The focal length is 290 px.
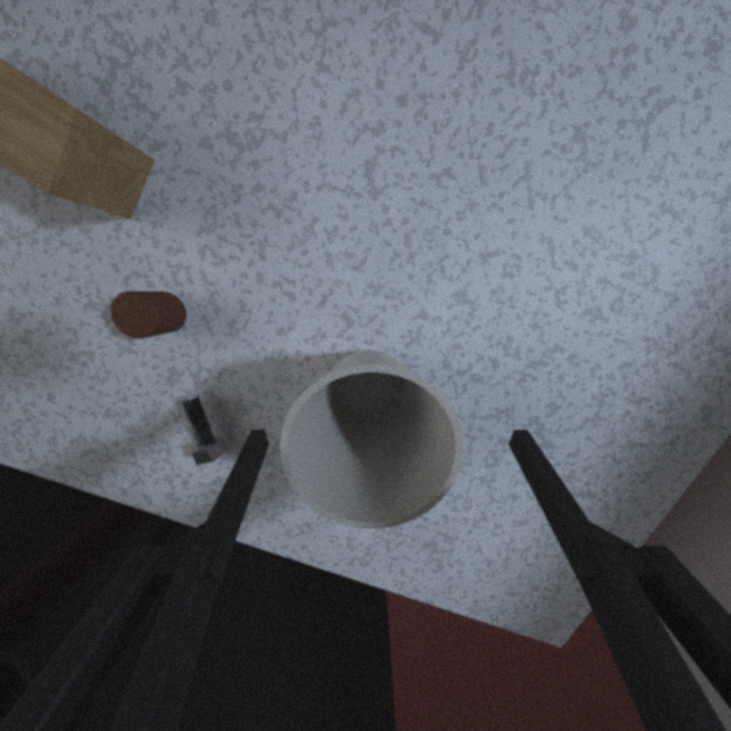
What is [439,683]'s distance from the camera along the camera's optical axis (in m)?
1.37

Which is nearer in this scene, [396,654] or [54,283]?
[54,283]

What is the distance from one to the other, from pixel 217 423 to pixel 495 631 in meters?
1.71

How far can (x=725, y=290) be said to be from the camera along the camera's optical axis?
18.1 cm

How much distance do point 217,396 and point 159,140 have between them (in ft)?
0.50

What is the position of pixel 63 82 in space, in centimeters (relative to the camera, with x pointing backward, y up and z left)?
(-15.5, 15.1, 16.2)

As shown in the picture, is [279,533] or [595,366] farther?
[279,533]

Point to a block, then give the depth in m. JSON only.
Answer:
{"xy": [67, 148], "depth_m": 0.124}

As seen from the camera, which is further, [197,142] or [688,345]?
[688,345]

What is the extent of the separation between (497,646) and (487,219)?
1.85 m

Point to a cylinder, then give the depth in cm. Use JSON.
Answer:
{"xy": [148, 313], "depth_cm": 15.8}

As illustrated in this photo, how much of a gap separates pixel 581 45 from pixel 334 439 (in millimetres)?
245

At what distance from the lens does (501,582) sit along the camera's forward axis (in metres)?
0.24

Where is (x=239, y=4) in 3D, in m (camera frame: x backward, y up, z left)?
(-0.147, 0.183, 0.064)

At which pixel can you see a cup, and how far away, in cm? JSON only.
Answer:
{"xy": [371, 443], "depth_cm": 17.4}

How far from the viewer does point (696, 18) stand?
0.15m

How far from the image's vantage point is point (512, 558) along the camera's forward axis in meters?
0.23

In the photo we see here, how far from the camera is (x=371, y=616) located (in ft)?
1.89

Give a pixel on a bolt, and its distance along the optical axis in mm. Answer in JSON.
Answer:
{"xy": [201, 432], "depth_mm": 190}

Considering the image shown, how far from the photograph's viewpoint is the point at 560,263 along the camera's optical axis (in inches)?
6.97

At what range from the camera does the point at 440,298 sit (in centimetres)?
18.2
